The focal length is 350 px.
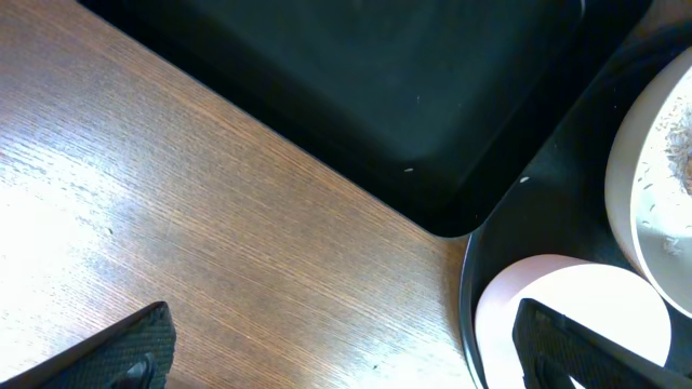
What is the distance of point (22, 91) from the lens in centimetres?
22.4

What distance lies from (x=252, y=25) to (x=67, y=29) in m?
0.116

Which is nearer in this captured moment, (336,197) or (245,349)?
(336,197)

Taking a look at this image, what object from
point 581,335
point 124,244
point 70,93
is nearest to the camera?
point 581,335

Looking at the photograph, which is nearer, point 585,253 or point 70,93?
point 70,93

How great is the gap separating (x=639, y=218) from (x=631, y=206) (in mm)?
75

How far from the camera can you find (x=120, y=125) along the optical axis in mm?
231

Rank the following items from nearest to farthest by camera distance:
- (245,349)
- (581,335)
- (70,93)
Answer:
1. (581,335)
2. (70,93)
3. (245,349)

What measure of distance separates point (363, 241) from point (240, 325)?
4.51 inches

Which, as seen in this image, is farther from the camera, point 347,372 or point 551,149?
point 347,372

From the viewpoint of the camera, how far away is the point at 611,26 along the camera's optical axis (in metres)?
0.215

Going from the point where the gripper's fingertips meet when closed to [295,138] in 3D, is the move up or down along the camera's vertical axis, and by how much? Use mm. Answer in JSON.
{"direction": "up", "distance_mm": 71}

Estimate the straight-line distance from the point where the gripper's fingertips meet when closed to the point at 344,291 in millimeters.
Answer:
171

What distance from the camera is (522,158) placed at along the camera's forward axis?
0.217 m

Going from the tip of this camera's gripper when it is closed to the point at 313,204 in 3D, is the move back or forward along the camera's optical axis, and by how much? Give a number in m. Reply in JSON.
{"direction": "forward", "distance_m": 0.152}

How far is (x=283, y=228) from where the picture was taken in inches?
9.85

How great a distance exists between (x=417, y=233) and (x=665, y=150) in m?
0.179

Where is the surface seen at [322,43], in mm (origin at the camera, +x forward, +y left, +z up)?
(221, 16, 96)

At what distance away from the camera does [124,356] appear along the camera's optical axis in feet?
0.244

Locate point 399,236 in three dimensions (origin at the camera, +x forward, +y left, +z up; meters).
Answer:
(0.254, -0.037, -0.029)

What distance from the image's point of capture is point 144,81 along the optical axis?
225 mm

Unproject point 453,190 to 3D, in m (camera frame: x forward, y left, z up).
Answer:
(0.244, -0.074, 0.003)

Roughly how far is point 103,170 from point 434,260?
0.240m

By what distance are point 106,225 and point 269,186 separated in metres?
0.119

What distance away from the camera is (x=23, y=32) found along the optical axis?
217 mm

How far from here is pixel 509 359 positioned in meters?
0.225

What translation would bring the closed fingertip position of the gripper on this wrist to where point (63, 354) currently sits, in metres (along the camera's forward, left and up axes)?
(-0.029, 0.053, 0.003)
